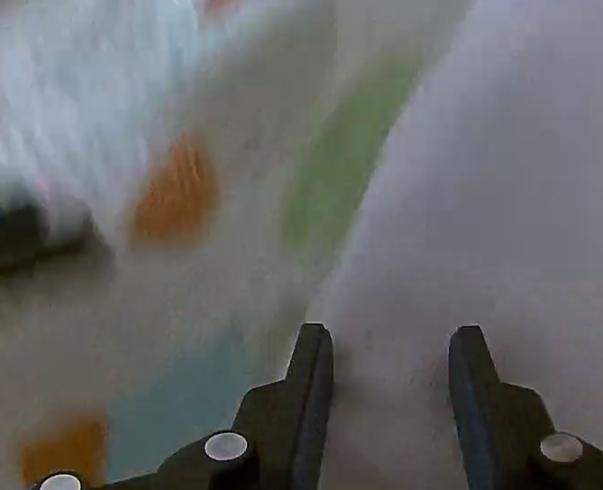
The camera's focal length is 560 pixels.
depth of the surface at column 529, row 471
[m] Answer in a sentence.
The surface at column 529, row 471 has a depth from the camera of 0.079m.
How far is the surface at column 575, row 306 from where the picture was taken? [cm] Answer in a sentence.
The surface at column 575, row 306 sits 15.5cm from the camera.
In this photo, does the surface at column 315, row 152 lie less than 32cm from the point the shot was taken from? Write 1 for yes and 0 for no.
1
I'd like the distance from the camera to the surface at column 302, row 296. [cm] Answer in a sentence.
Along the camera's viewing axis, the surface at column 302, row 296 is 19.0cm out.
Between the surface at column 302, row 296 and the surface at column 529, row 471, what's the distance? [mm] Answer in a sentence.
Going straight from the surface at column 302, row 296 to the surface at column 529, row 471 covers 118mm.
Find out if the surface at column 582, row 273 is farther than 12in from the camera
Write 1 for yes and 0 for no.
0
